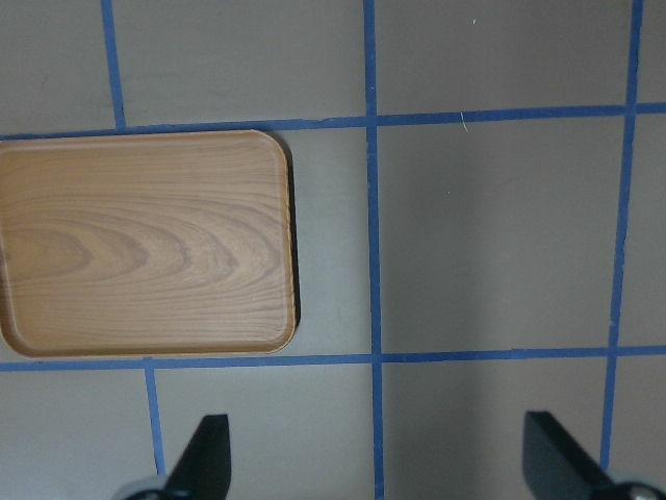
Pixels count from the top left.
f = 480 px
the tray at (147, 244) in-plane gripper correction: Left by 20 cm / up by 3 cm.
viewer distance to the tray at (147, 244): 49 cm.
